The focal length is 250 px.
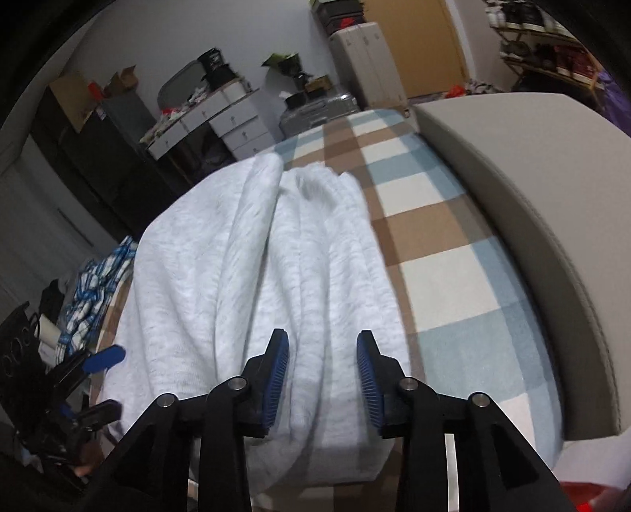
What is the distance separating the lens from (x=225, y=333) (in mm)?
126

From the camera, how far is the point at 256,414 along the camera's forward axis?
6.4 cm

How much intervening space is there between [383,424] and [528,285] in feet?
0.524

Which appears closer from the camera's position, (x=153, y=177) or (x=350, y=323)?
(x=350, y=323)

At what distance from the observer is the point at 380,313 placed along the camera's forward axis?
13.5 cm

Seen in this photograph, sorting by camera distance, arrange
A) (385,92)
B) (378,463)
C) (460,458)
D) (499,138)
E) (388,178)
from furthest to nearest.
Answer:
(385,92) → (388,178) → (499,138) → (378,463) → (460,458)

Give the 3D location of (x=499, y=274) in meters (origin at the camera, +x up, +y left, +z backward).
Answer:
(-0.012, -0.143, -0.151)

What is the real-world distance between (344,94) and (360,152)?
3.632ft

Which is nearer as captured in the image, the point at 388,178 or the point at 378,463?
the point at 378,463

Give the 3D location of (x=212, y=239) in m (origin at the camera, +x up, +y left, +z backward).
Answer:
(0.013, 0.081, -0.182)

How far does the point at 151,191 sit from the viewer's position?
1741 millimetres

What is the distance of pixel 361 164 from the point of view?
13.12 inches

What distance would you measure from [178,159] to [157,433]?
2.266 metres

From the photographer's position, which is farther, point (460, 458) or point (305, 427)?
point (305, 427)

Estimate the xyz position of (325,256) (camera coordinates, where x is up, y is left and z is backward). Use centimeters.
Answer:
(-0.1, -0.7, -16.7)

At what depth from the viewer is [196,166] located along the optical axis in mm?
1886

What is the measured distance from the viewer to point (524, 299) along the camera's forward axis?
0.129 meters

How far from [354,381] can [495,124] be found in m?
0.283

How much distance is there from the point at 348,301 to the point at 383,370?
0.206 ft

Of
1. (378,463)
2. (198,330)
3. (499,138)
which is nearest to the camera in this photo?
(378,463)

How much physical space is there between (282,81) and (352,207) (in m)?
1.975

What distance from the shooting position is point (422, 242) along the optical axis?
207 mm

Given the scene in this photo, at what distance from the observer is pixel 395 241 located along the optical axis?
219 mm
